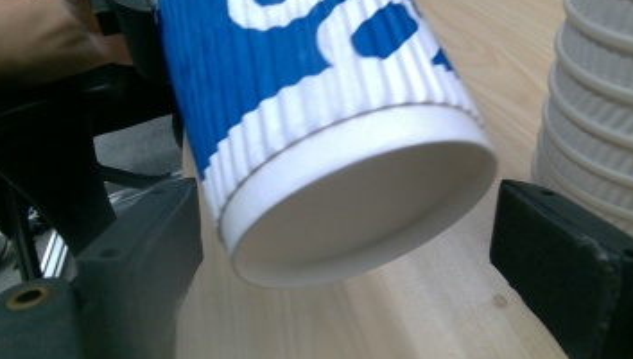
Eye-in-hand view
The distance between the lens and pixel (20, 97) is thirteen inches.
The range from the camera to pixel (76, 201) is sixteen inches.
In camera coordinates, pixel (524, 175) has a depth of nine inches.
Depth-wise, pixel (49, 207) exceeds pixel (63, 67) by three inches.
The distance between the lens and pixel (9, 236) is forty-four inches.
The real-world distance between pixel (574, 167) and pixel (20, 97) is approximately sixteen inches.
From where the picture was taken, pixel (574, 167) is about six inches away.
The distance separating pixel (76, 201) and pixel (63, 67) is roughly six inches.
